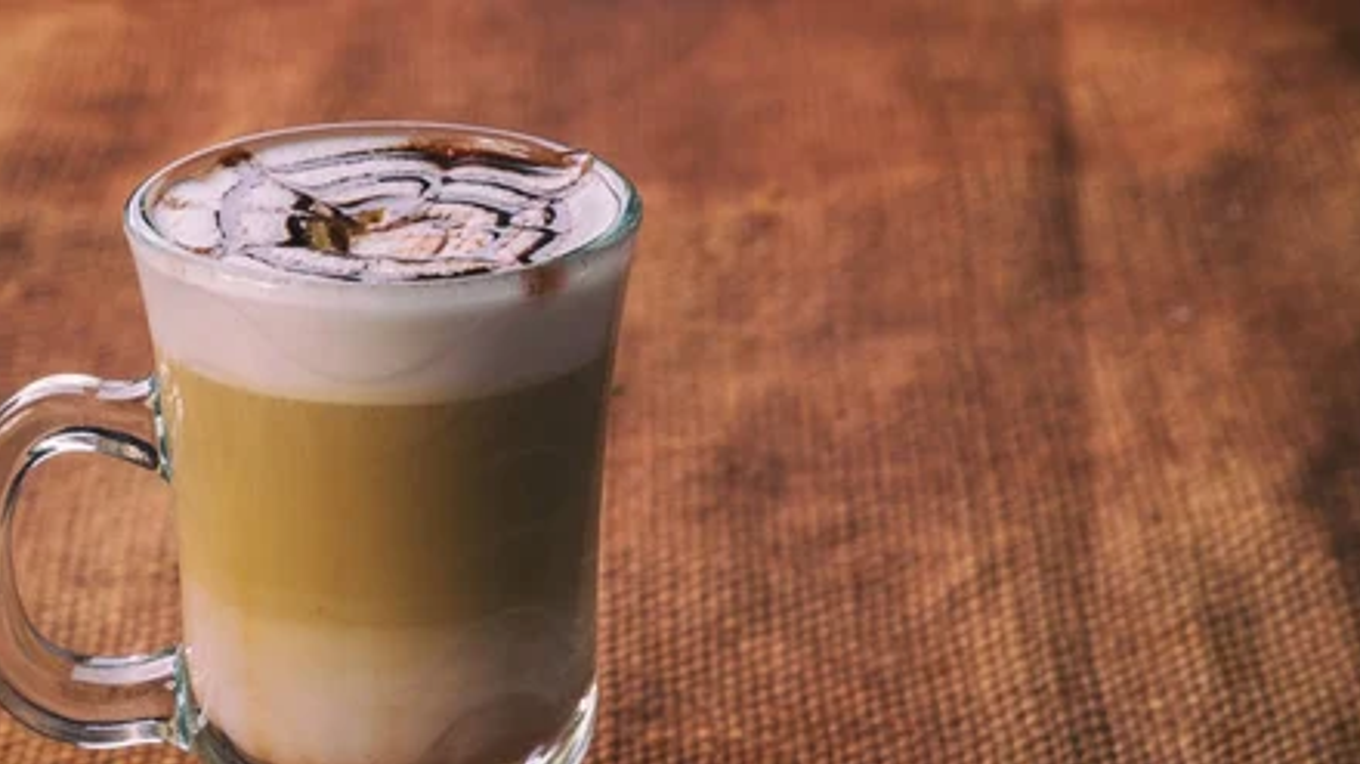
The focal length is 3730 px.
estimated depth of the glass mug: 56.3 cm
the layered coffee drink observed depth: 54.8 cm
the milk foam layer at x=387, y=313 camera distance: 53.3 cm
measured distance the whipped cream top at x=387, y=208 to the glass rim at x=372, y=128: 3.7 cm
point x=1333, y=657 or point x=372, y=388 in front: point x=372, y=388
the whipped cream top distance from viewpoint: 56.1 cm
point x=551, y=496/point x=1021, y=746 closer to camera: point x=551, y=496
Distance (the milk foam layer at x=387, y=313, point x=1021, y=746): 21.8 cm
